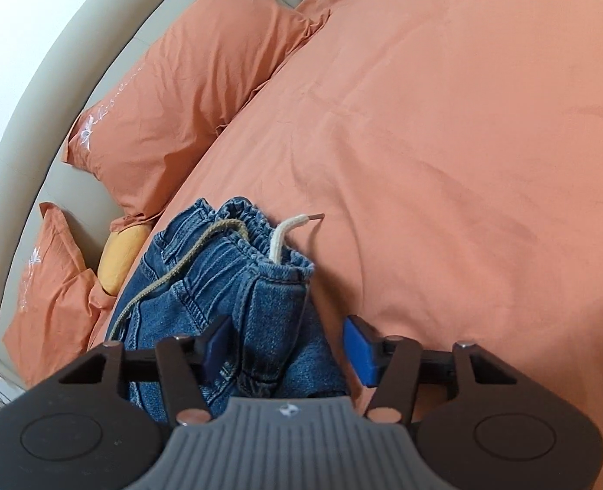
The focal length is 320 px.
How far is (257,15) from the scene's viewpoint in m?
0.545

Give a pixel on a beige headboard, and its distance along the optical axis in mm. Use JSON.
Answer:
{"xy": [34, 106], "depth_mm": 663}

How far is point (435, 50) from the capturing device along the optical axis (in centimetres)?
18.7

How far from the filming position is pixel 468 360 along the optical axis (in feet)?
0.245

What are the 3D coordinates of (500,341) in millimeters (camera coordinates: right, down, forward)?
(64, 30, 84)

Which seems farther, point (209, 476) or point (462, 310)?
point (462, 310)

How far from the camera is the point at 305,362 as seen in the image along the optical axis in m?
0.117

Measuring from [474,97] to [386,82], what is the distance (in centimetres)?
9.4

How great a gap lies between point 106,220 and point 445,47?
0.927m

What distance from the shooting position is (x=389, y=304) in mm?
125

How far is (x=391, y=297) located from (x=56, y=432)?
0.120 meters

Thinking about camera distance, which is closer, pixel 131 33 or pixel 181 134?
pixel 181 134

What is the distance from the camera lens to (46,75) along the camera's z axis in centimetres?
64.1

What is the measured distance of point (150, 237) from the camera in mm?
622

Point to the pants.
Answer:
(229, 292)

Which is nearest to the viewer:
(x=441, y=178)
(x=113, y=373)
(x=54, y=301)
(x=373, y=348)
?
(x=113, y=373)

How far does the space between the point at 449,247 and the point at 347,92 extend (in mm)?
198

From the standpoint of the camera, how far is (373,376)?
0.088 m

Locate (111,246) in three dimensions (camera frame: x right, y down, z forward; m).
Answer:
(-0.467, 0.003, 0.692)
